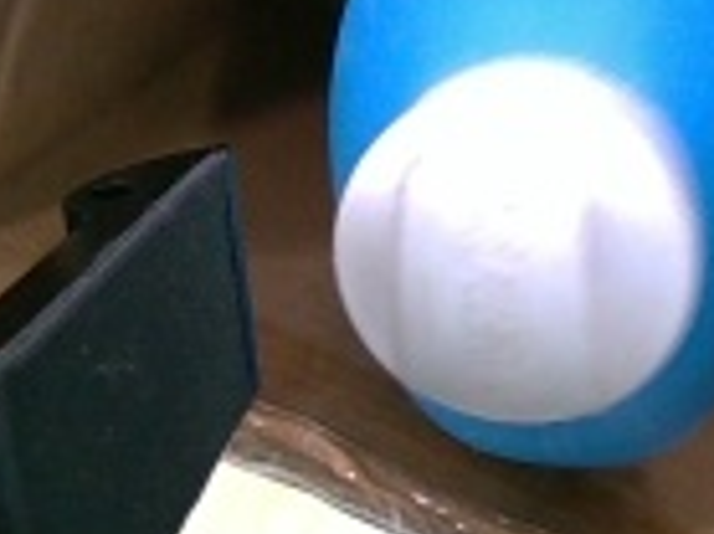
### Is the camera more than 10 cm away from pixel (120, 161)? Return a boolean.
true

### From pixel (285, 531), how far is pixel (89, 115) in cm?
It's about 23.0 cm.

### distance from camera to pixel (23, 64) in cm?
It's about 15.5 cm away.

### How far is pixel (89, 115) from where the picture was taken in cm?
19.2 cm, roughly.

